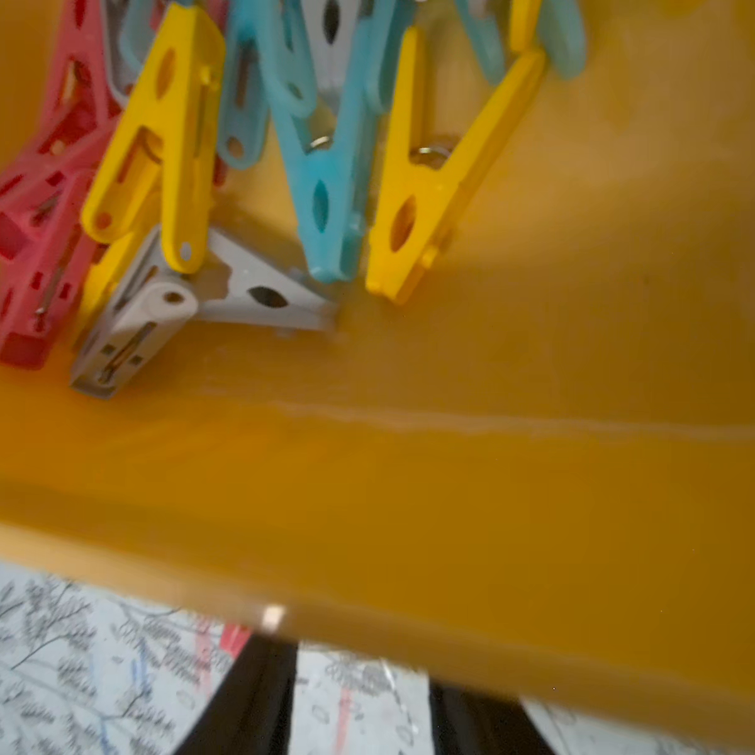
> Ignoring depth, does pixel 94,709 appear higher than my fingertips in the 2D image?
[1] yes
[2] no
2
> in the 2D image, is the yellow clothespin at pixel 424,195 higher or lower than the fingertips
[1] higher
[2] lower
1
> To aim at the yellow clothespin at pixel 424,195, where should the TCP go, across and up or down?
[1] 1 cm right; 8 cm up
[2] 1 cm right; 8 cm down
1
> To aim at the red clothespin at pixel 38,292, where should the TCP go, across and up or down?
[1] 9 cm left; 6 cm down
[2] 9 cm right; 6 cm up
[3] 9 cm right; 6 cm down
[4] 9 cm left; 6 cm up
4
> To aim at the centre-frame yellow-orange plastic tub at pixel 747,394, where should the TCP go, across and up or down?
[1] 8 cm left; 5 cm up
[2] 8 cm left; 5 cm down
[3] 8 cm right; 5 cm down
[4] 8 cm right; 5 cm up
4
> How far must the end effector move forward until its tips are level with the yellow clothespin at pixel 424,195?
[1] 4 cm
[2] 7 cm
1
